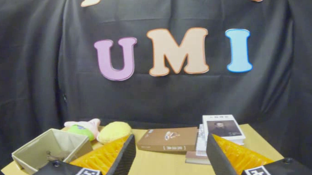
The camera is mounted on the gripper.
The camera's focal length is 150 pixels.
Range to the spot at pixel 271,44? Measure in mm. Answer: about 708 mm
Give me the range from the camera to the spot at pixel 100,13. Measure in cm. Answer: about 92.5 cm
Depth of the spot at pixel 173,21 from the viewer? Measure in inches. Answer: about 32.7 in
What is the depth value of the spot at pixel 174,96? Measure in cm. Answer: about 91.1 cm
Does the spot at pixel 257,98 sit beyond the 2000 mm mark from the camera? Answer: no
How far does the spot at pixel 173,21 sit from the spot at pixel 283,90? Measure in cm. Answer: about 89.6 cm
